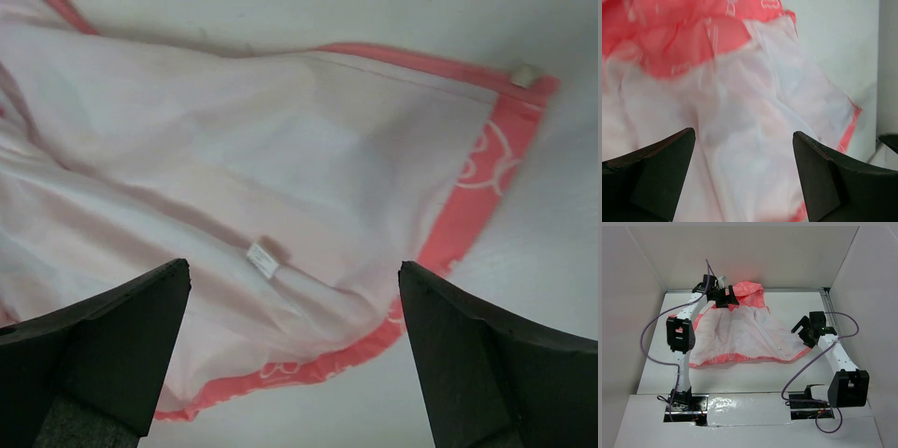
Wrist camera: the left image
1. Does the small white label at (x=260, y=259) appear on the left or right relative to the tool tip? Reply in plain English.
The small white label at (x=260, y=259) lies to the gripper's left.
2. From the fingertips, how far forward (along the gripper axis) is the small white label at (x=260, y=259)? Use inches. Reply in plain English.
Measured along the approach axis, the fingertips are short of the small white label at (x=260, y=259) by 3 in.
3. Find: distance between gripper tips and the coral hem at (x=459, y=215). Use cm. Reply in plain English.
The separation between the fingertips and the coral hem at (x=459, y=215) measures 12 cm.
